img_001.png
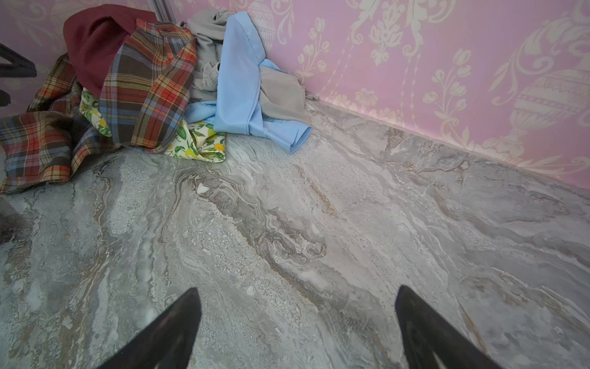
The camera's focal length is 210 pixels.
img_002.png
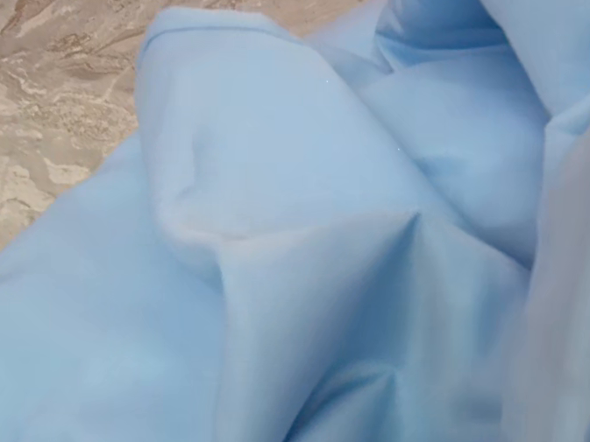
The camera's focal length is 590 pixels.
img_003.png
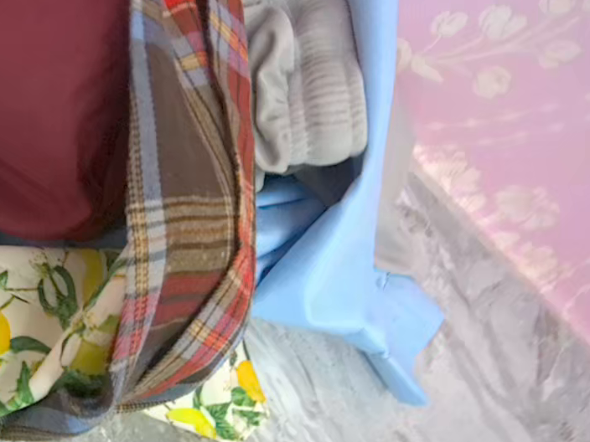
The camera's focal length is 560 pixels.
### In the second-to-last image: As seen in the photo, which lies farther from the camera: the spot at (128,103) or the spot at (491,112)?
the spot at (128,103)

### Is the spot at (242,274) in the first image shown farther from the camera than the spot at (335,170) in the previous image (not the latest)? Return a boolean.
true

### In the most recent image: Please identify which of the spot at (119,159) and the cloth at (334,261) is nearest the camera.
the spot at (119,159)

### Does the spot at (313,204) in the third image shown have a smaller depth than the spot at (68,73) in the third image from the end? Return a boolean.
true

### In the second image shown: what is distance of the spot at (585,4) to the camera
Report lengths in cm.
12.6 centimeters

